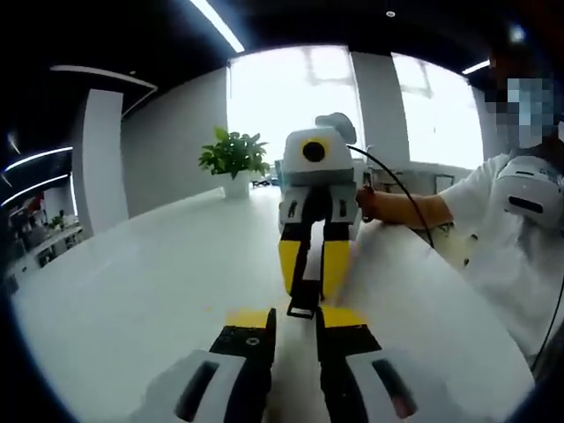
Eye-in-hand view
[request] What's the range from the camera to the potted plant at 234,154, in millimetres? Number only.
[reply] 828
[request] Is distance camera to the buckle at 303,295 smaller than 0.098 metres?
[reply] No
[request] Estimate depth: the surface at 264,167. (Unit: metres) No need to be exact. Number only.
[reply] 0.95
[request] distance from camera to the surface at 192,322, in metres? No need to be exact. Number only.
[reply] 0.14
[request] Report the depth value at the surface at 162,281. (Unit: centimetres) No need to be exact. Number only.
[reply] 20
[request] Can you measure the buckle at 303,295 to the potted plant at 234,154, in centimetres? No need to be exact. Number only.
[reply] 84
